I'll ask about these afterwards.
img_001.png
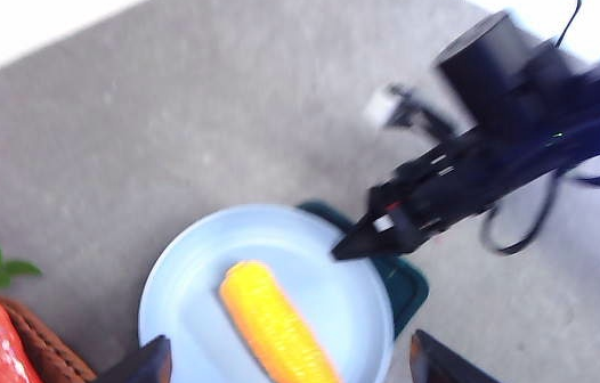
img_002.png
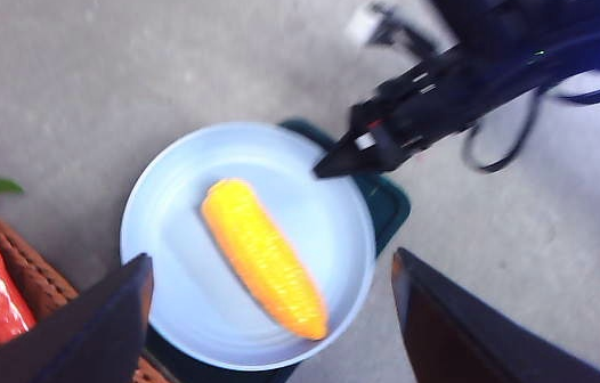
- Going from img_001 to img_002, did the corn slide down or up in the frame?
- up
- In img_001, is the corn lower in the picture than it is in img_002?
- yes
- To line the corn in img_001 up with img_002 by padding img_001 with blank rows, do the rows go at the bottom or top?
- bottom
